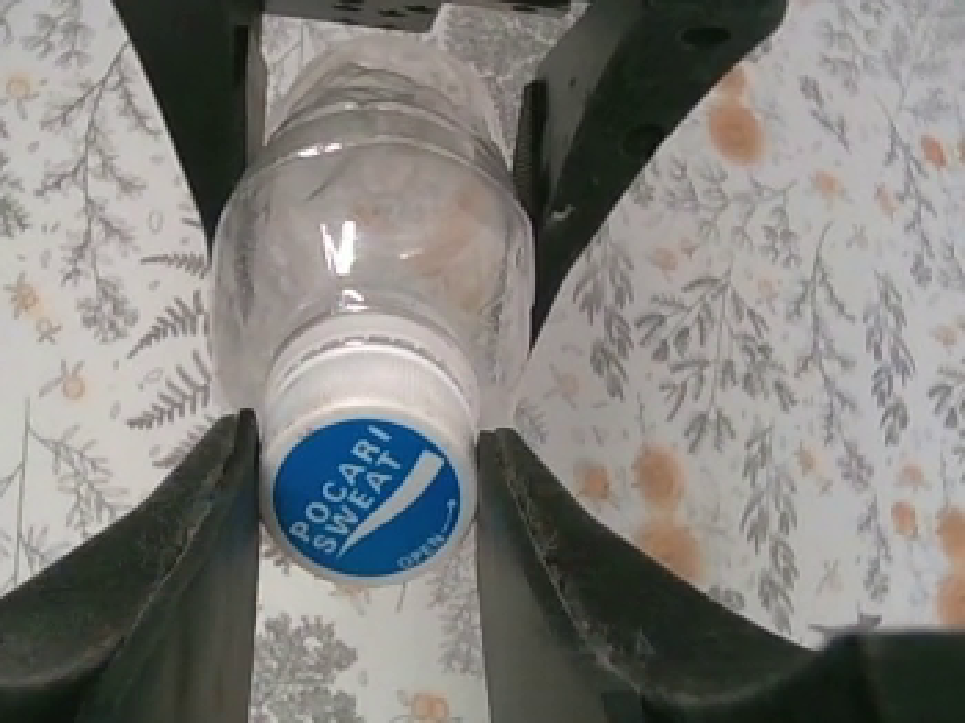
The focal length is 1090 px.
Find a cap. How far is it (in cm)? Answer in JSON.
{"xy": [370, 395], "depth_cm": 13.6}
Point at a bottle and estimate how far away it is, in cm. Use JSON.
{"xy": [370, 280], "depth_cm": 16.7}
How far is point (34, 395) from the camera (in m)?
0.44
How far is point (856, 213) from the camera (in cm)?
65.5
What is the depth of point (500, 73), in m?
0.58
